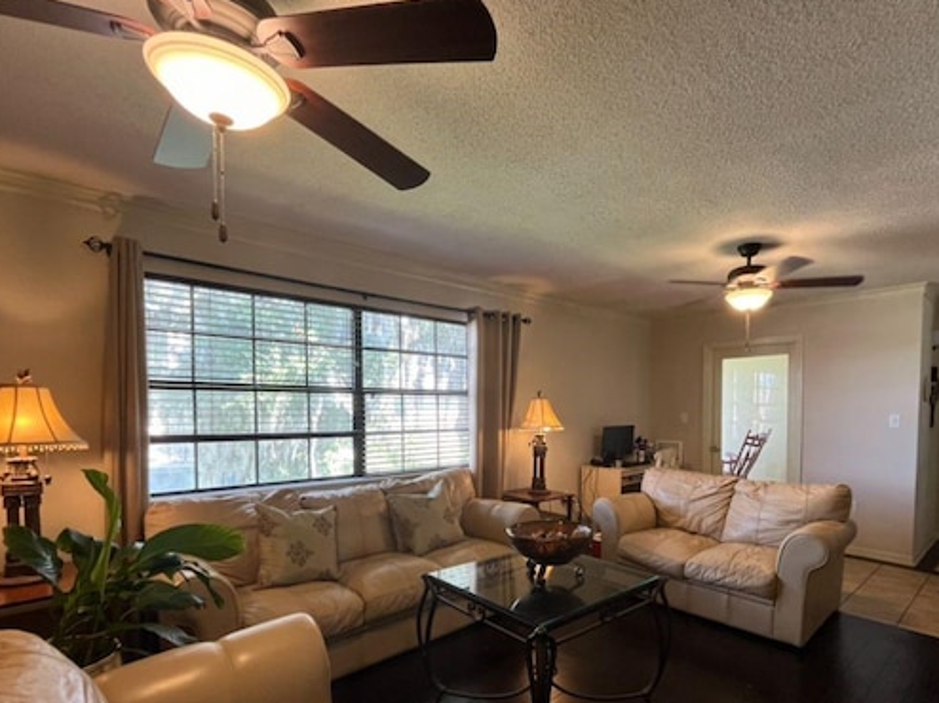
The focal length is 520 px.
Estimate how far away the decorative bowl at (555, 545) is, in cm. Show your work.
Opposite edges: (508, 537), (592, 537)
Physical span ≈ 37.6 cm
Span in pixels = 592 − 508 = 84 px
Depth = focal length × physical span ÷ span in pixels = 520 × 37.6 ÷ 84 = 232.8 cm
